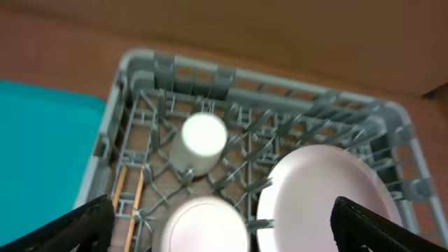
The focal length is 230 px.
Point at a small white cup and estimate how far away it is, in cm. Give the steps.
Pixel: (204, 136)
Edge pixels: (184, 173), (213, 114)
Apparent size = √((213 − 184)² + (173 − 114)²) = 66 px
Actual size ≈ 8.3 cm
Distance from the camera = focal length × actual size ÷ apparent size = 230 × 8.3 ÷ 66 = 28.9 cm
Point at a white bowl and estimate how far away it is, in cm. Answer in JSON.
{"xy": [202, 227], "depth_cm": 25.2}
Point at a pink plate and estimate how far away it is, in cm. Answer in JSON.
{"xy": [329, 196], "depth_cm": 27.1}
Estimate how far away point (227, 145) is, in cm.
38.2
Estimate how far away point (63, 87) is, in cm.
38.4
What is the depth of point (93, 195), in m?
0.255
